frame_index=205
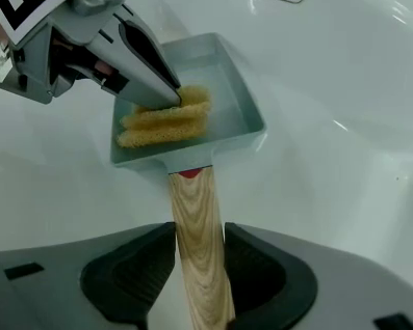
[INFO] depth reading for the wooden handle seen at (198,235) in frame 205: 11.7 cm
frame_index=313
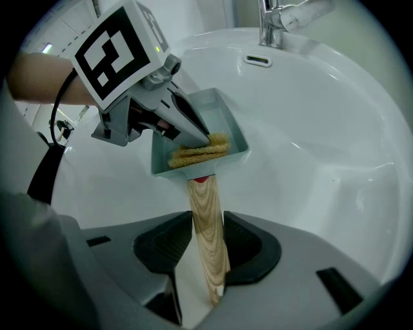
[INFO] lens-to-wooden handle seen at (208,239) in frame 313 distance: 10.1 cm
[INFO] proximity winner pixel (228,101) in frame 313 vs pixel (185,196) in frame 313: Pixel (185,196) in frame 313
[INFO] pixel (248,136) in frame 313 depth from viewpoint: 18.1 cm
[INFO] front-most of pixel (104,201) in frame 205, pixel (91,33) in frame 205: Pixel (91,33) in frame 205
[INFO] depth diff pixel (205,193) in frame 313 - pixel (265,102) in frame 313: -4.1 cm
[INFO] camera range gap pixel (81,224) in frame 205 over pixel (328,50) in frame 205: 4.1 cm
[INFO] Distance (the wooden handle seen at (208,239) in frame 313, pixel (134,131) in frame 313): 16.8 cm
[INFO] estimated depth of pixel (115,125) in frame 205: 16.2 cm
